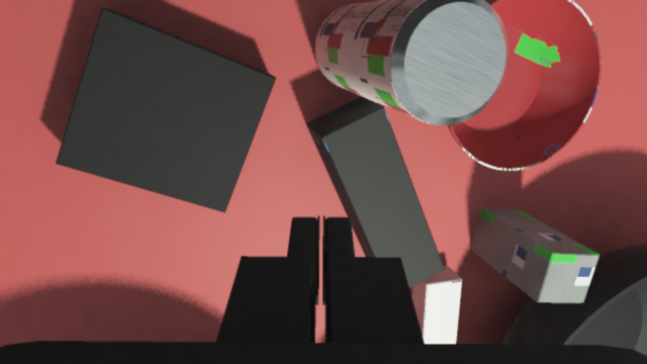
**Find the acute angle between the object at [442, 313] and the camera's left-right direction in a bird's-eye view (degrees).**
90°

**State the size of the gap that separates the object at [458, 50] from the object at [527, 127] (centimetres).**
2.3cm

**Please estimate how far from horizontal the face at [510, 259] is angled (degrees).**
90°

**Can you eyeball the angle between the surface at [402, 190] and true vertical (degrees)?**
90°

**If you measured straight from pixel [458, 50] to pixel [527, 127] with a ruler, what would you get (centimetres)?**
18.8cm

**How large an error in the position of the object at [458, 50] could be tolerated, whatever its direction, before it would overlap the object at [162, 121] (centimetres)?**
3.1cm

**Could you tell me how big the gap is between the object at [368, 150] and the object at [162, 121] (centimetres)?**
3.5cm

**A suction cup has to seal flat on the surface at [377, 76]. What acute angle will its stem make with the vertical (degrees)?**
90°

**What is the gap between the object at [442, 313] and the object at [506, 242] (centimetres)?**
2.3cm

